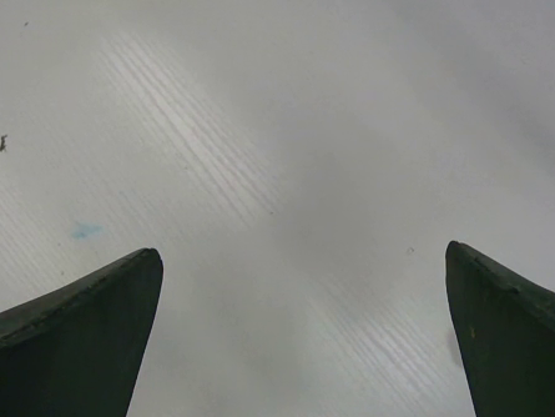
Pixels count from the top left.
Q: Which object lies further away from the lens, point (19, 104) or point (116, 367)? Answer in a sentence.
A: Comparing how far point (19, 104) and point (116, 367) are from the camera, the farther is point (19, 104).
Q: In this picture, how far from the camera is point (448, 338)? Answer in a sentence.
A: The distance between the camera and point (448, 338) comes out to 0.33m.
Q: how far is it point (242, 194) to point (116, 367)
Answer in a sentence.
A: The 3D distance between point (242, 194) and point (116, 367) comes to 0.23m.
Q: Please tell me the depth of point (92, 257) as seen from the camera. Answer in a sentence.
A: The depth at point (92, 257) is 0.34m.
Q: What distance separates point (72, 365) from the camera? Answer in a sentence.
A: The distance between the lens and point (72, 365) is 0.10m.
